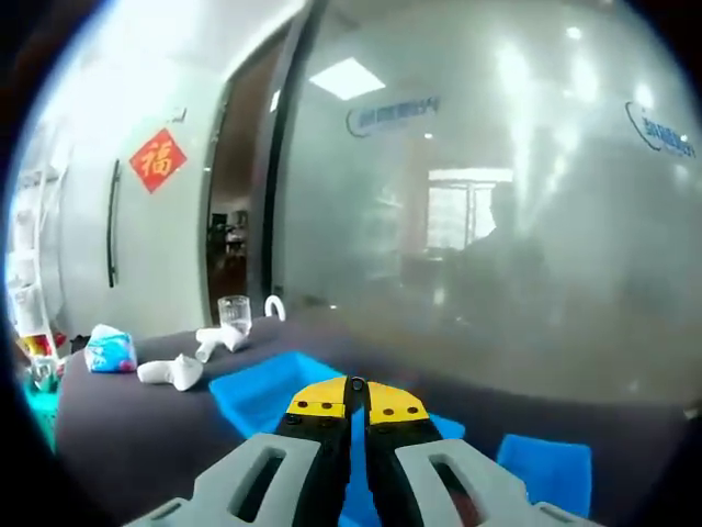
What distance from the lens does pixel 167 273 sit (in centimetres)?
113.0

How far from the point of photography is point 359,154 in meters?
0.487

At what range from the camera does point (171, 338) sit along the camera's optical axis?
395mm

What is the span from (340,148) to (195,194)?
50.33 inches

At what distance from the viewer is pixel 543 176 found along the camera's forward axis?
0.862 ft

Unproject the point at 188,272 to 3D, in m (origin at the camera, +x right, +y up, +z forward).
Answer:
(-1.182, -0.014, 1.244)

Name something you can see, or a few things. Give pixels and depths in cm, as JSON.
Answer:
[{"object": "blue bin", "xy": [262, 395], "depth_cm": 28.6}]

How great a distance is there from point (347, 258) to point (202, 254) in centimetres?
130.0

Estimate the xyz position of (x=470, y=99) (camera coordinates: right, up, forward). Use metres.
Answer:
(0.197, 0.318, 0.311)

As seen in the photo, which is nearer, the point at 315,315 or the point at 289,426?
the point at 289,426

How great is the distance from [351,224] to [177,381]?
1.572ft

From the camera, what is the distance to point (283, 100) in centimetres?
63.2

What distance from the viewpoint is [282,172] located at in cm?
68.0

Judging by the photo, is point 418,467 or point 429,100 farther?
point 429,100

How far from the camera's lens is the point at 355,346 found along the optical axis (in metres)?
0.504

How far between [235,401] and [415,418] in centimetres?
28.7

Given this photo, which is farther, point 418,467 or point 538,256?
point 538,256

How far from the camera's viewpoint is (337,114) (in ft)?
1.699
